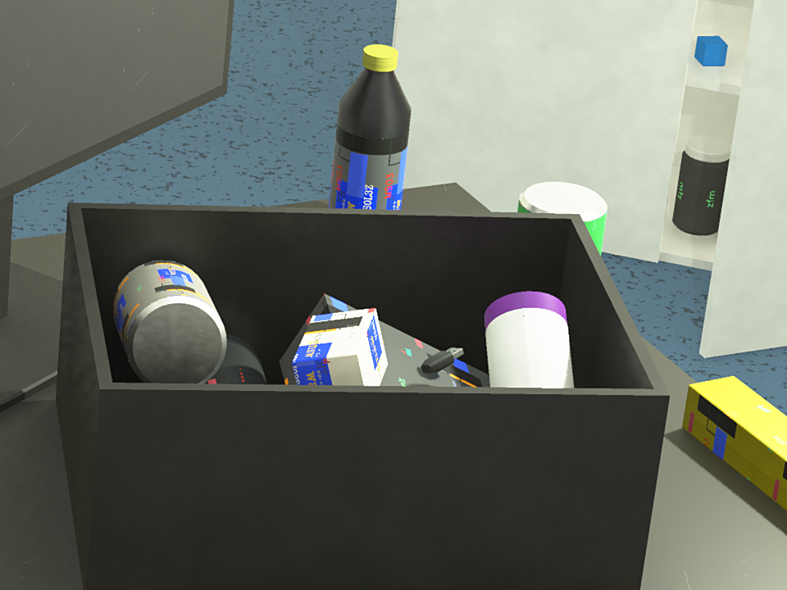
If I'm looking through this camera, how far away is the plug seen at (441, 360) (m)? -> 2.45
Need depth of the box seen at (341, 351) from the camera. Answer in m. -> 2.30
Based on this photo, what's the distance between the bottle seen at (371, 137) and the can seen at (169, 324) (m)? -> 0.48
Would the bottle seen at (371, 137) be more than 2 m from the camera in this shot? (Y/N) -> Y
